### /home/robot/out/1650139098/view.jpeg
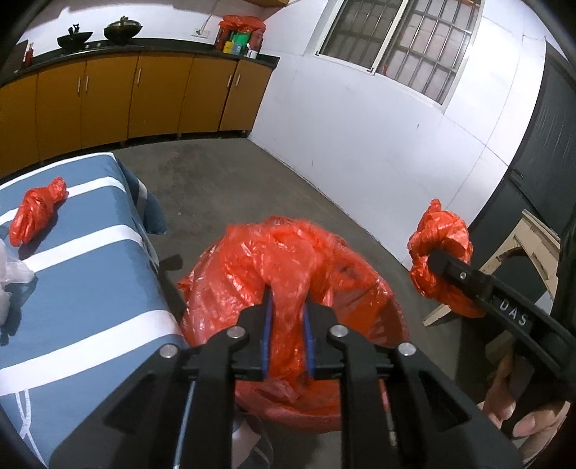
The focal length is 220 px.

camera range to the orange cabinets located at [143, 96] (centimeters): 104
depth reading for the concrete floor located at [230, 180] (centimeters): 133
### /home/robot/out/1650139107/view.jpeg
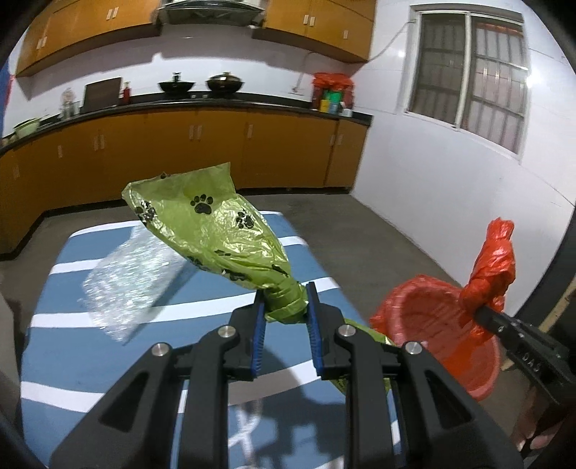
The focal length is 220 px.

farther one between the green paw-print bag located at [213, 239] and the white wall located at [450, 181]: white wall
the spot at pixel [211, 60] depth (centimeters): 144
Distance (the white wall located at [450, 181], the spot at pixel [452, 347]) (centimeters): 131
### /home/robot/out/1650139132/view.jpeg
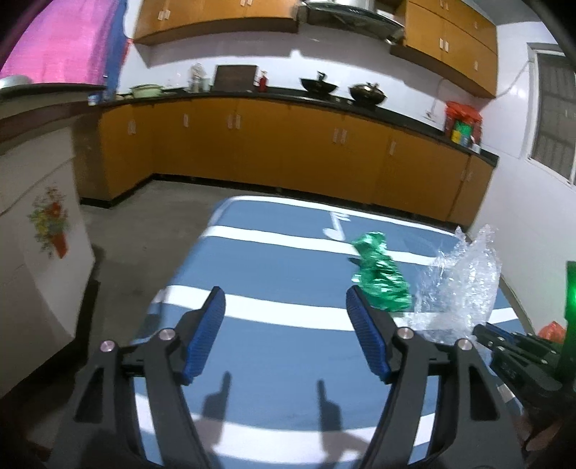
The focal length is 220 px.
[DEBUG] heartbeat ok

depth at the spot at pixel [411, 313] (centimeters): 23
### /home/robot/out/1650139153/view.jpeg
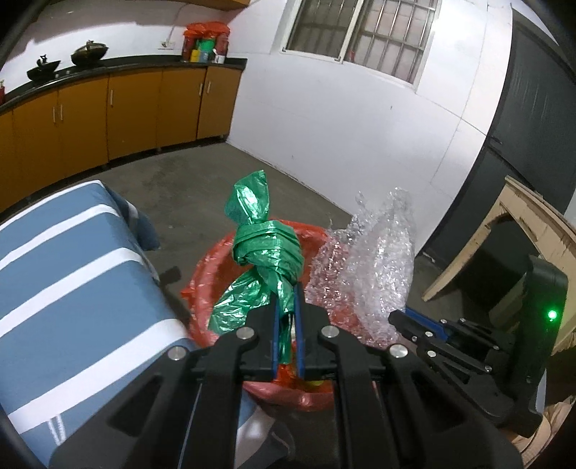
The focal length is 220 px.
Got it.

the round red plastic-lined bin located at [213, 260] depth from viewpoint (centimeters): 27
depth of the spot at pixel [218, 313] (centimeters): 12
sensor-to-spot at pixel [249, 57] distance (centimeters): 143
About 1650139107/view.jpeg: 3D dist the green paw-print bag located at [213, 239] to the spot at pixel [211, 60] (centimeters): 217
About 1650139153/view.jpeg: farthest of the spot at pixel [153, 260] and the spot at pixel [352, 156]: spot at pixel [352, 156]
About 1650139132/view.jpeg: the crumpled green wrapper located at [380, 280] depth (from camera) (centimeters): 24
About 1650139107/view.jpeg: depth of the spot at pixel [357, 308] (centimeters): 97
